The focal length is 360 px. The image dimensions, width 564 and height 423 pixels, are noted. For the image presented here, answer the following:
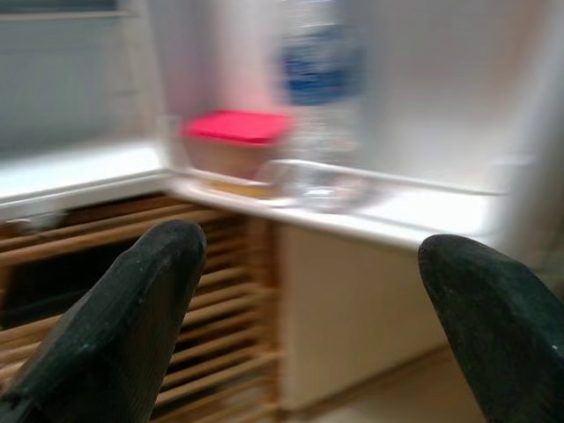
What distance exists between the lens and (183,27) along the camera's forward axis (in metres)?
0.325

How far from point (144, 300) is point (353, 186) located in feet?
0.940

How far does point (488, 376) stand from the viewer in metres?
0.072

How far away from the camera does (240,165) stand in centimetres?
34.5

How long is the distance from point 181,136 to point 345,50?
0.583ft

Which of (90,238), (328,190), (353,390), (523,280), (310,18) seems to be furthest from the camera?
(353,390)

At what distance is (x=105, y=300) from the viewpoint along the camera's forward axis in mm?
62

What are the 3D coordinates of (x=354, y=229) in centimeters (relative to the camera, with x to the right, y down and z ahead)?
(6.4, 1.6, 33.0)

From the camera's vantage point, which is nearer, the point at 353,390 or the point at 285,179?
the point at 285,179

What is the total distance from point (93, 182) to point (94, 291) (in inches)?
18.10

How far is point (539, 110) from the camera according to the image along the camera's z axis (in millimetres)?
229

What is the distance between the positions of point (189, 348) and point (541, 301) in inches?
27.58

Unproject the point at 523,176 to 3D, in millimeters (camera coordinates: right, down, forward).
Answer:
(168, -25, 251)

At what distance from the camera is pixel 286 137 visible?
12.58 inches

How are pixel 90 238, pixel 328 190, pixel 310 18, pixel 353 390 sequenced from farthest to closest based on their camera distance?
pixel 353 390 > pixel 90 238 > pixel 328 190 > pixel 310 18

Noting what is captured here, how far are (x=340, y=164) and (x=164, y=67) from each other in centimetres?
18.1

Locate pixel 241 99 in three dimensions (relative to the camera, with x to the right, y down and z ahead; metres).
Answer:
(-0.046, -0.116, 0.371)

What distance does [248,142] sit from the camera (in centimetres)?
32.4

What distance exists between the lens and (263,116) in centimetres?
35.6

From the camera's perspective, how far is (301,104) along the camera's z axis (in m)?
0.281

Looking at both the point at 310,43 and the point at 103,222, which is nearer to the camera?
the point at 310,43

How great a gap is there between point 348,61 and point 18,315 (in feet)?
1.813
